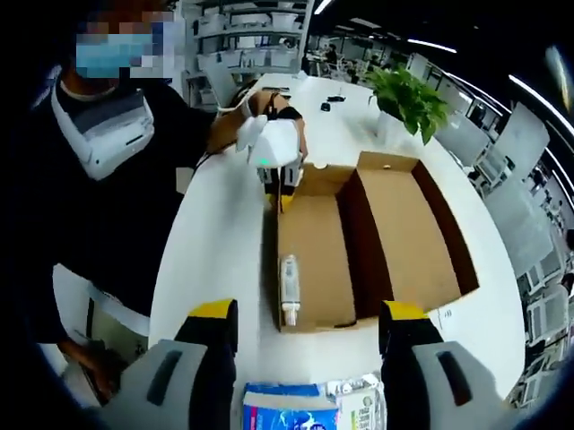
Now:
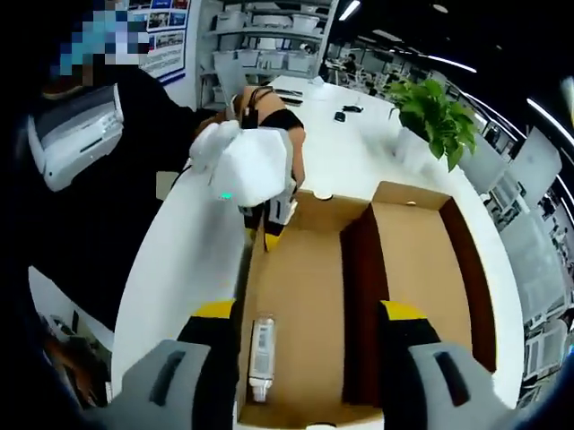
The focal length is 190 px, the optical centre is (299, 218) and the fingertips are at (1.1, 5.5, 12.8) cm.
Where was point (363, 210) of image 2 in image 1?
[351, 174]
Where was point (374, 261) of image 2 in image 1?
[364, 212]
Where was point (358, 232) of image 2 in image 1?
[349, 191]
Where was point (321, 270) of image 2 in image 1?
[325, 223]
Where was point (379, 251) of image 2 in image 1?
[367, 204]
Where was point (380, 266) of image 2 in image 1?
[369, 216]
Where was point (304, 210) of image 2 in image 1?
[307, 178]
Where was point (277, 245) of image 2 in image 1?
[290, 205]
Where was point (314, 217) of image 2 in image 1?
[315, 183]
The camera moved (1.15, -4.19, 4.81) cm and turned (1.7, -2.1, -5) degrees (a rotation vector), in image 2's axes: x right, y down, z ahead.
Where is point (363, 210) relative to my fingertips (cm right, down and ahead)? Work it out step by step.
In image 1: (351, 174)
Lens distortion: too large to triangulate
Depth ≈ 32.2 cm
Right of the camera ≈ 11.2 cm
Down from the camera ≈ -1.3 cm
Offset = (right, down, depth) − fingertips = (11.2, -1.3, 32.2) − (1.1, 5.5, 12.8) = (10.1, -6.8, 19.4) cm
Between the fingers? no
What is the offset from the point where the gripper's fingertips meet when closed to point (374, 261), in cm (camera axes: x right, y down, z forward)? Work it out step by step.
In image 1: (364, 212)
Lens distortion: too large to triangulate
Depth ≈ 26.7 cm
Right of the camera ≈ 11.3 cm
Down from the camera ≈ 6.5 cm
Offset = (right, down, depth) − fingertips = (11.3, 6.5, 26.7) − (1.1, 5.5, 12.8) = (10.2, 1.0, 13.9) cm
Between the fingers? no
